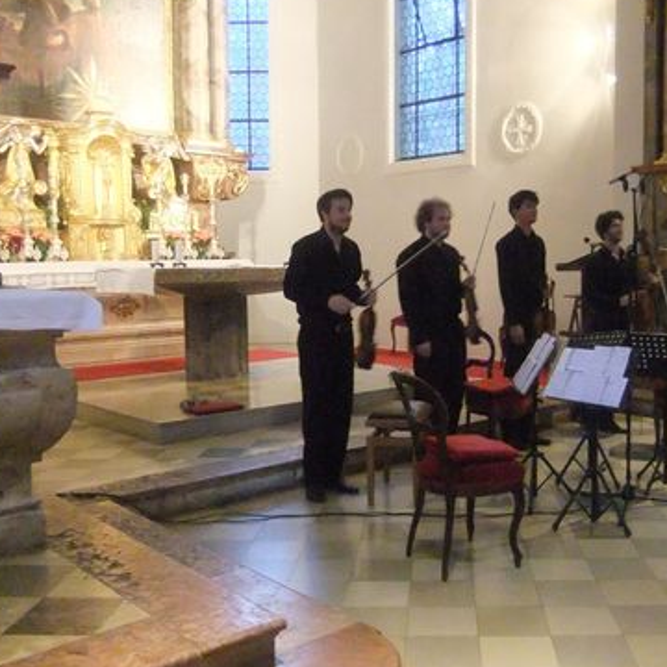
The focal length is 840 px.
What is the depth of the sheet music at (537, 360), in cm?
397.3
